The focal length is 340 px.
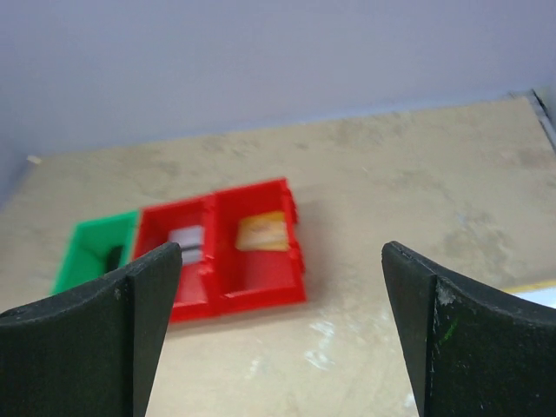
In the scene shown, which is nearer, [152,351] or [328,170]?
[152,351]

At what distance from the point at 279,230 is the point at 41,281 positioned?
453 millimetres

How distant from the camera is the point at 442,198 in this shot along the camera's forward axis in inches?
20.38

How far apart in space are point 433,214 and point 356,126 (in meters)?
0.239

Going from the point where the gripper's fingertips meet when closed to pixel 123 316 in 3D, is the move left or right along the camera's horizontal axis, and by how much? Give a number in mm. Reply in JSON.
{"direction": "left", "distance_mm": 44}

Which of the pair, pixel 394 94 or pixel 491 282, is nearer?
pixel 491 282

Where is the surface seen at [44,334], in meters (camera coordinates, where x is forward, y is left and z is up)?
(0.065, 0.046, -0.024)

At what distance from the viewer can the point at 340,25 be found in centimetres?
54.8

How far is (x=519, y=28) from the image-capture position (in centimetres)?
52.7

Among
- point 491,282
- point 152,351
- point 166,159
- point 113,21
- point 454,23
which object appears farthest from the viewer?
point 166,159

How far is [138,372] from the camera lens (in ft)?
0.349

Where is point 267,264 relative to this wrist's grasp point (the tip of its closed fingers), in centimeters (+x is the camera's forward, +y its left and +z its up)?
(36.6, 2.4, -6.2)

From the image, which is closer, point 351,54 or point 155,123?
point 351,54

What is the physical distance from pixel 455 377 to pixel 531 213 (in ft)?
1.596

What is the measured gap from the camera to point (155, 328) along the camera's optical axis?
120 millimetres

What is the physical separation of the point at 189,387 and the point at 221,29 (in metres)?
0.553

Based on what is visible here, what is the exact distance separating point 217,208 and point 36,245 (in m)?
0.436

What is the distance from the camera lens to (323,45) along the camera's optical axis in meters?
0.578

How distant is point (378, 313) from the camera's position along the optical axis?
1.445 ft

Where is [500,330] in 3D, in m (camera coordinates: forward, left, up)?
(0.069, -0.044, -0.024)

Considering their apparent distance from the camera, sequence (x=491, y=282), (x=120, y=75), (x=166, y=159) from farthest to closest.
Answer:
(x=166, y=159)
(x=120, y=75)
(x=491, y=282)

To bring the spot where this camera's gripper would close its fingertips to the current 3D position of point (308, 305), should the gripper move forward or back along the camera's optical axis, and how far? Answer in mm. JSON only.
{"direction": "forward", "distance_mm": 320}

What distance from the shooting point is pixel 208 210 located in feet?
1.656

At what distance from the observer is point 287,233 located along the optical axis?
1.478 feet

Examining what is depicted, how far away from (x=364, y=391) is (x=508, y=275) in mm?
233

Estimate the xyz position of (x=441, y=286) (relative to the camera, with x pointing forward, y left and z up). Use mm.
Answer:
(95, -44, -21)

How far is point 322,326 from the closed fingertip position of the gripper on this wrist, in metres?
0.330
